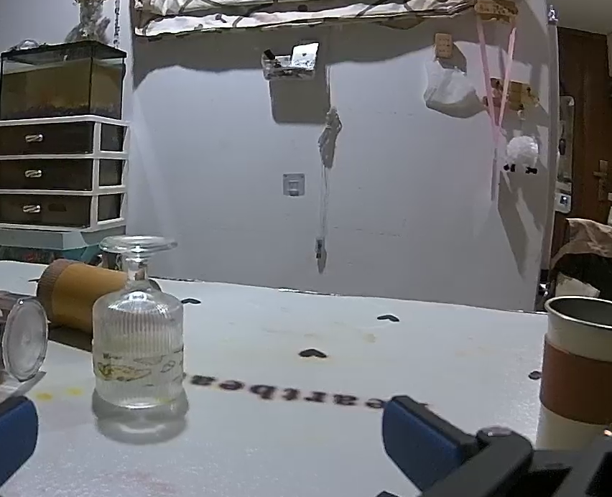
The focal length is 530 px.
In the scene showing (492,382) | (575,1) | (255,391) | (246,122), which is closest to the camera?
(255,391)

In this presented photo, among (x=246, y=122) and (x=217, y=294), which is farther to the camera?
(x=246, y=122)

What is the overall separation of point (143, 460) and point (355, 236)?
1087mm

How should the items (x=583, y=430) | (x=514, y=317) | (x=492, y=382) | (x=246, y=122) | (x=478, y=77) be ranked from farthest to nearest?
(x=246, y=122) → (x=478, y=77) → (x=514, y=317) → (x=492, y=382) → (x=583, y=430)

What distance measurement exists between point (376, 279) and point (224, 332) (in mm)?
832

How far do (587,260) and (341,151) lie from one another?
2.270ft

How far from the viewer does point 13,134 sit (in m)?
1.22

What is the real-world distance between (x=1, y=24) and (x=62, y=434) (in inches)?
63.11

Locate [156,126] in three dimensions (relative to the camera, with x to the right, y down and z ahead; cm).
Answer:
(-40.1, -33.8, 139.4)

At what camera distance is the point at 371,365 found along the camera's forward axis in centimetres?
50.1

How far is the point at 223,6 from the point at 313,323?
992 mm

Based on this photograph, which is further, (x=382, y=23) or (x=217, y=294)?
(x=382, y=23)

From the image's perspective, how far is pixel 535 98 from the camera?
122.2 centimetres

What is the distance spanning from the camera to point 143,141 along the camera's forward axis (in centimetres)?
140.7

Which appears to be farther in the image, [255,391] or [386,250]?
[386,250]

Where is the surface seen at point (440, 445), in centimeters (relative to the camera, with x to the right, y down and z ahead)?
(2.8, 3.9, 10.1)

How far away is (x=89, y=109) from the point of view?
122.0cm

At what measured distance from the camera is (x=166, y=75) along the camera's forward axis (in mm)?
1367

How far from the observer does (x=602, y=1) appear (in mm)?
2408

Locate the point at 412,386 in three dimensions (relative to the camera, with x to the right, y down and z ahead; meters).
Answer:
(0.096, 0.119, 0.455)

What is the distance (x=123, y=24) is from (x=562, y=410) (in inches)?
56.81

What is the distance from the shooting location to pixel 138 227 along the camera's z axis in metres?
1.44

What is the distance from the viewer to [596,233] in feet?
3.97
